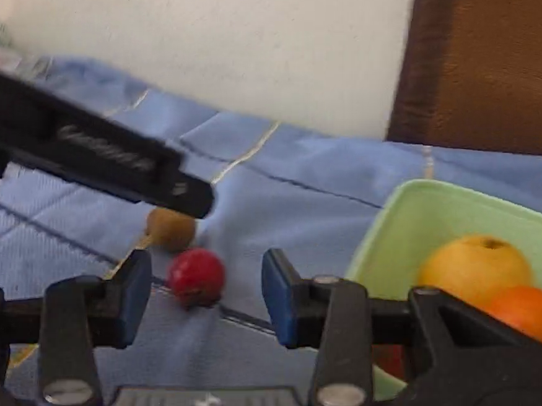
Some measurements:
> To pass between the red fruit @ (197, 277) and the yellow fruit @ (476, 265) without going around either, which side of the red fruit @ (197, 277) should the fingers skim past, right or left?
Right
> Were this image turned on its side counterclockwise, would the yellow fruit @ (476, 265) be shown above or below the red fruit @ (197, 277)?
Above
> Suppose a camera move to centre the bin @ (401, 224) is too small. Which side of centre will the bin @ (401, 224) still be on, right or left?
Right
